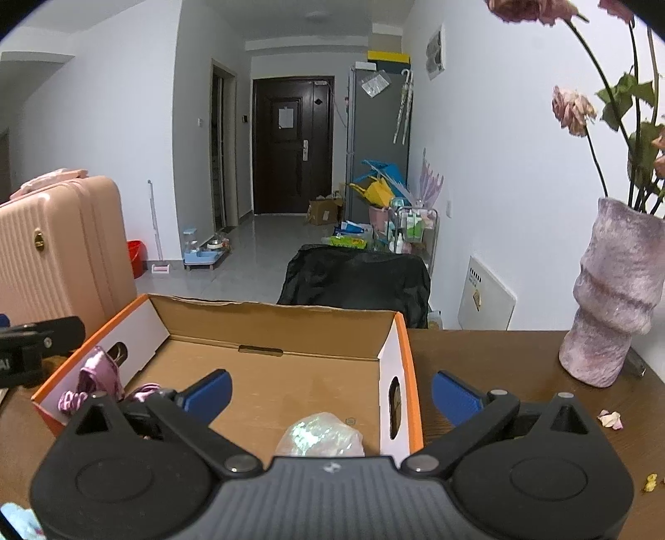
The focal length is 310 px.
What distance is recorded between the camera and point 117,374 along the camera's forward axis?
22.5 centimetres

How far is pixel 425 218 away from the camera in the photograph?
5.520ft

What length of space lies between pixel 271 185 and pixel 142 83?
2677 millimetres

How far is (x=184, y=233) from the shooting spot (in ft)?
8.337

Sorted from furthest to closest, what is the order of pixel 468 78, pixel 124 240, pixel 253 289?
1. pixel 253 289
2. pixel 468 78
3. pixel 124 240

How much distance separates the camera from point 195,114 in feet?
7.679

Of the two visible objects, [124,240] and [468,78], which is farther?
[468,78]

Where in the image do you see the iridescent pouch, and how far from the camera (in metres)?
[320,434], 0.208 metres

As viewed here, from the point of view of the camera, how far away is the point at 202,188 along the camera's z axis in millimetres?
2817

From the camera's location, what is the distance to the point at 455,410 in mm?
110

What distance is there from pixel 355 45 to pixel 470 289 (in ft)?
12.790

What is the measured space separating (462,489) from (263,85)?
485.5cm

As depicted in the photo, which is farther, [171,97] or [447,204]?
[171,97]

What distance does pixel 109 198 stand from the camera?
1.077ft

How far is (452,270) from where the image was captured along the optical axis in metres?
1.505

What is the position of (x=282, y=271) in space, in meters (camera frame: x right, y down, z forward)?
(-0.444, -0.247, 2.635)

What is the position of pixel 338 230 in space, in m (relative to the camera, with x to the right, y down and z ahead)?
(0.048, -0.626, 2.748)

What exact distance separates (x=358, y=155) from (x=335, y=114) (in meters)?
1.921
